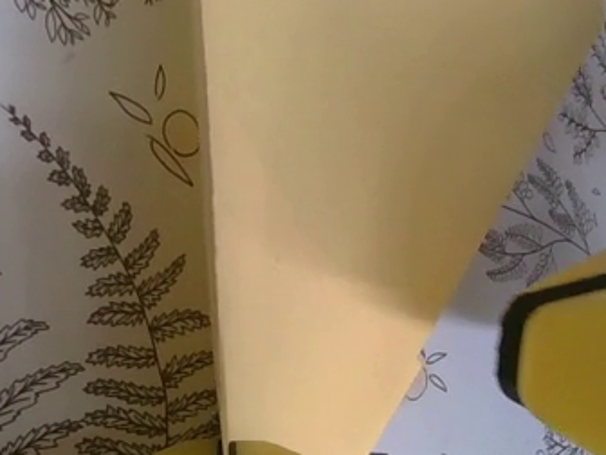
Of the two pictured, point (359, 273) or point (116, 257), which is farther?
point (359, 273)

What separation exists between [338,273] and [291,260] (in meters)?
0.012

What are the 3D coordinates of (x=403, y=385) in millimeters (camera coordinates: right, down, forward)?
(20, 31, 144)

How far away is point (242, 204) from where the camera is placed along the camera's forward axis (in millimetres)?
113

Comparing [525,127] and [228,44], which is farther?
[525,127]

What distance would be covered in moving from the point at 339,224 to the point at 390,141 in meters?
0.021

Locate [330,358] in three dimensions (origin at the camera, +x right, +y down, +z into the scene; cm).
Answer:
(0.5, 2.3, 12.7)

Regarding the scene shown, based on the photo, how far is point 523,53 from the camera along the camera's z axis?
0.569 feet

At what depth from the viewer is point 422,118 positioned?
0.144 metres

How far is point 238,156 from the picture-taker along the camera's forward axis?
0.112 meters

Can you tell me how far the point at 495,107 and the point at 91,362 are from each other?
0.110m

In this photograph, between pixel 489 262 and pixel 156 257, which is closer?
pixel 156 257

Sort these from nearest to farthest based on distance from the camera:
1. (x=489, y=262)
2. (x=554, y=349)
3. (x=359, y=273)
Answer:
(x=554, y=349) < (x=359, y=273) < (x=489, y=262)

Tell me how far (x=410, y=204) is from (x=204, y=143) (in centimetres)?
4.9

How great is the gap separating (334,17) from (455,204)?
0.050m

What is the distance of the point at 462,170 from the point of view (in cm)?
15.5

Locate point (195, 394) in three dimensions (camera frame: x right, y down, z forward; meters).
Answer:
(-0.017, 0.026, 0.108)

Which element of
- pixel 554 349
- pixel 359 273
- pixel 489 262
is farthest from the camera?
pixel 489 262

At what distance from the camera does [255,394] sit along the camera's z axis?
0.114 metres

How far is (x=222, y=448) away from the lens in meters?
0.086

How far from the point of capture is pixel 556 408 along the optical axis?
98 mm

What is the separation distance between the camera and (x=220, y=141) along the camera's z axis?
0.362ft

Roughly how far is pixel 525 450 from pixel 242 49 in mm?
123
